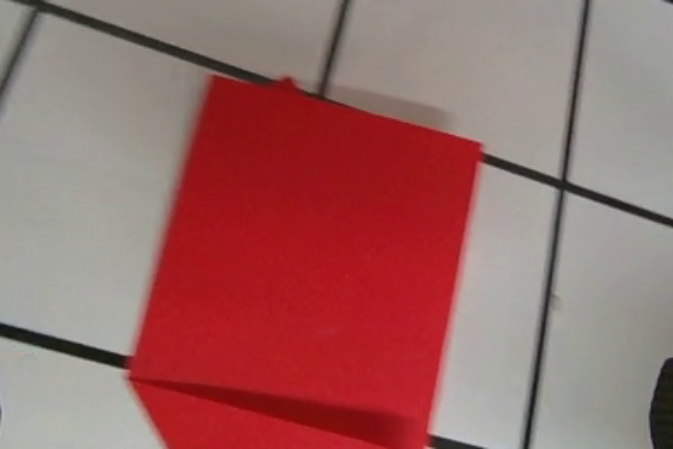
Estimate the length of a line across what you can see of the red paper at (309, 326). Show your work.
Actual size ≈ 9.3 cm
Edge pixels: (151, 297), (441, 351)
Size in pixels = √((441 − 151)² + (351 − 297)²) = 295 px
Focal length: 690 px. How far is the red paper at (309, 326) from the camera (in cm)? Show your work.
Depth = focal length × actual size / size in pixels = 690 × 9.3 / 295 = 21.8 cm
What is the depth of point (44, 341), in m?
0.20
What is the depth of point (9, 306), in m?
0.20
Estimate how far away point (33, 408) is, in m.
0.19
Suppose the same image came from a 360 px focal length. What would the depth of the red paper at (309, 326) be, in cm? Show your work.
Depth = focal length × actual size / size in pixels = 360 × 9.3 / 295 = 11.3 cm
